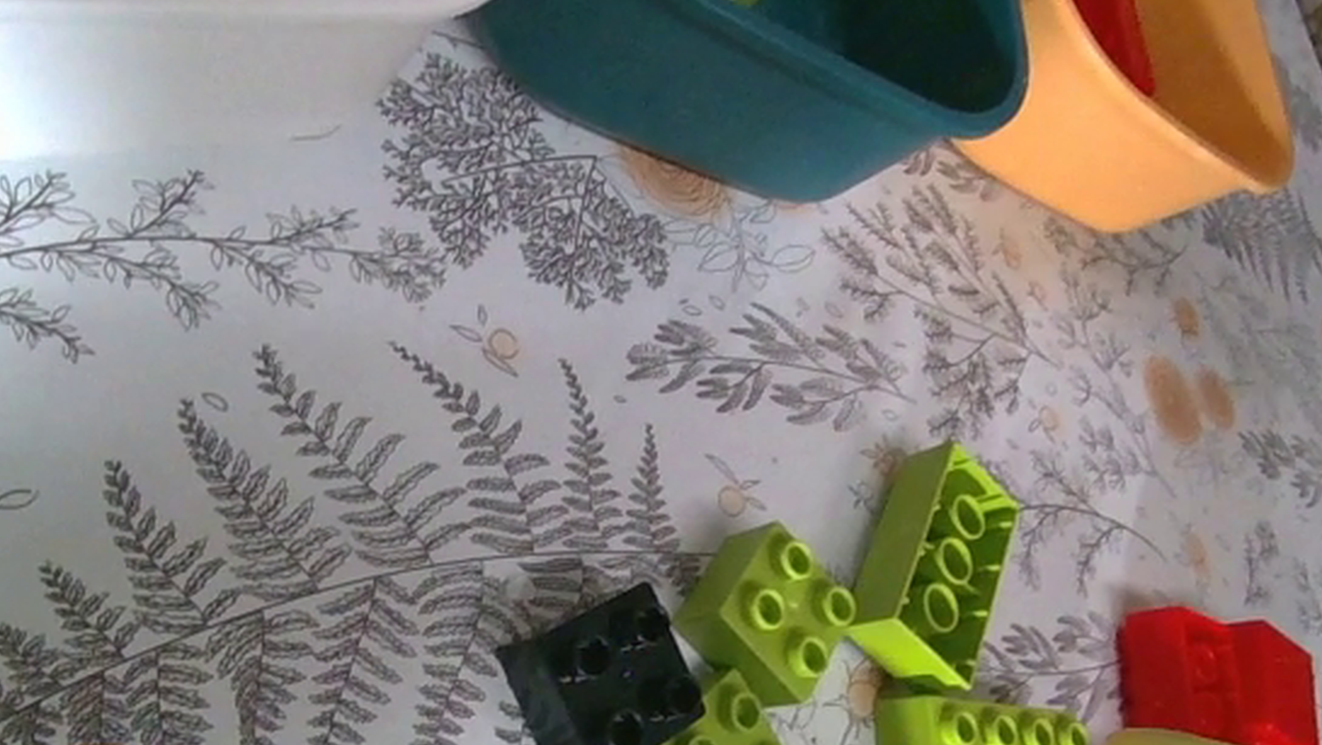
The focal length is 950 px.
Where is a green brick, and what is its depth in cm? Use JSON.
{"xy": [767, 612], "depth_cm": 21.9}
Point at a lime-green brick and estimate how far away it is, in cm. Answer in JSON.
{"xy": [922, 622], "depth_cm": 24.6}
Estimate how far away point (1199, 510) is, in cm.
38.2
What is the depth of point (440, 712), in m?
0.191
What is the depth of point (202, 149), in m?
0.199
